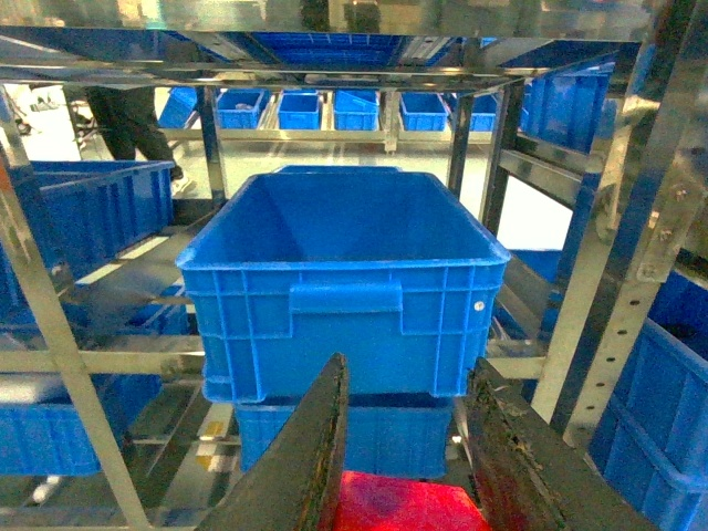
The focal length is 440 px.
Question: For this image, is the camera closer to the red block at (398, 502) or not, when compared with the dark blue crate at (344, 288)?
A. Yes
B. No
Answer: A

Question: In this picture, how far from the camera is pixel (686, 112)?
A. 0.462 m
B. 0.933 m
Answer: A

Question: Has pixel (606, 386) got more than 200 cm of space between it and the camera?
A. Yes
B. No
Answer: B

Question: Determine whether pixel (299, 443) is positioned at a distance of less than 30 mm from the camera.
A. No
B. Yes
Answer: A

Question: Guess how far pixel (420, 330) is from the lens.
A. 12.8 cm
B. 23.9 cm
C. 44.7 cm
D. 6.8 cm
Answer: C

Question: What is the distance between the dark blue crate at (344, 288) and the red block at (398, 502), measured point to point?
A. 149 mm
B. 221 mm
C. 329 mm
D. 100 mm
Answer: C

